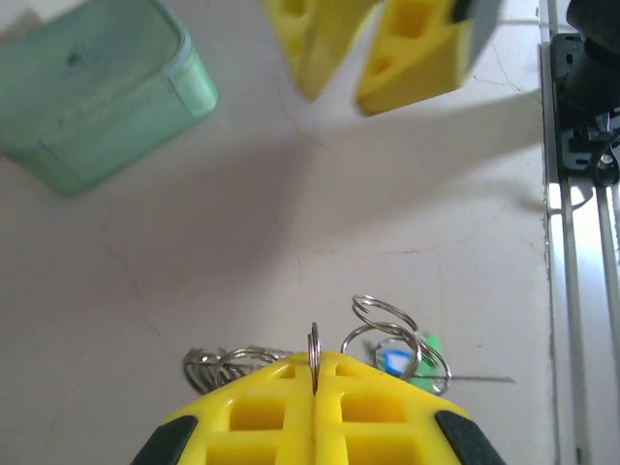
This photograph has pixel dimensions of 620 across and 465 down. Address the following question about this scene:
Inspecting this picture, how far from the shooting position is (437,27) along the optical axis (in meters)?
0.11

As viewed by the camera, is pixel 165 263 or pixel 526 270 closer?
pixel 526 270

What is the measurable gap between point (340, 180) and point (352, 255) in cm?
9.0

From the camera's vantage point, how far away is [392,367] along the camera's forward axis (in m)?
0.31

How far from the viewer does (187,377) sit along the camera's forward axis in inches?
13.41

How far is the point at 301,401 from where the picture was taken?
0.07m

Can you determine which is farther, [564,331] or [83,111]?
[83,111]

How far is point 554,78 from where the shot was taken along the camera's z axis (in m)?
0.42

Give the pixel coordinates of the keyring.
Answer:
(313, 340)

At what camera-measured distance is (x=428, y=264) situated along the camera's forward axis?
352mm

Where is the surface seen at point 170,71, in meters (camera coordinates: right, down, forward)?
(-0.160, -0.184, 0.433)

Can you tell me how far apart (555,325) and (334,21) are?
299 mm

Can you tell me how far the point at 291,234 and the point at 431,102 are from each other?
0.23 metres

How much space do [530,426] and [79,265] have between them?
1.518ft

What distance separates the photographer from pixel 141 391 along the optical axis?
34.7cm

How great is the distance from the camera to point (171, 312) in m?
0.38

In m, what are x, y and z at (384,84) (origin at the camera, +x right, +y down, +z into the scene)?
(0.022, -0.045, 0.116)

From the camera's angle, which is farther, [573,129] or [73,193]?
[73,193]
